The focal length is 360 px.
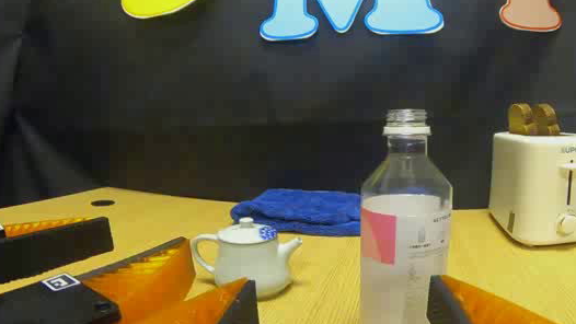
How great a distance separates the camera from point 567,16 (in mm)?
457

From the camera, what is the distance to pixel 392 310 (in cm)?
18.7

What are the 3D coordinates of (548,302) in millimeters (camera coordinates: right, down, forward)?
(219, 150, 219)

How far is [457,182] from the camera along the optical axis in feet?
1.89

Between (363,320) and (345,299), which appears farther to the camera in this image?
(345,299)

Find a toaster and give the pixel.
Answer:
(545, 186)

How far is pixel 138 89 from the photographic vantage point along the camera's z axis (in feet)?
2.44

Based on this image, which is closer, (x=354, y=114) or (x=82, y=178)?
(x=354, y=114)

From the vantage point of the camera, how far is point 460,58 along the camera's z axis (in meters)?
0.54

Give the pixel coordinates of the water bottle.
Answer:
(404,241)

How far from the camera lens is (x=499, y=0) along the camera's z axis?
1.636 feet

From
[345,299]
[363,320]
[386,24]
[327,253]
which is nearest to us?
[363,320]

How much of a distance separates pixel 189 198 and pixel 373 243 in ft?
2.04

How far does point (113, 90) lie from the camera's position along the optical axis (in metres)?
0.77

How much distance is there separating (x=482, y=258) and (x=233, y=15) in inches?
25.70

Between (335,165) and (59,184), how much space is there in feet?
2.14

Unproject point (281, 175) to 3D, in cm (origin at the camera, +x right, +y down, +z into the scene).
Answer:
(-1.2, 3.0, 67.3)

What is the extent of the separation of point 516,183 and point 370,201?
0.996 ft

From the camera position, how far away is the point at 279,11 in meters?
0.61
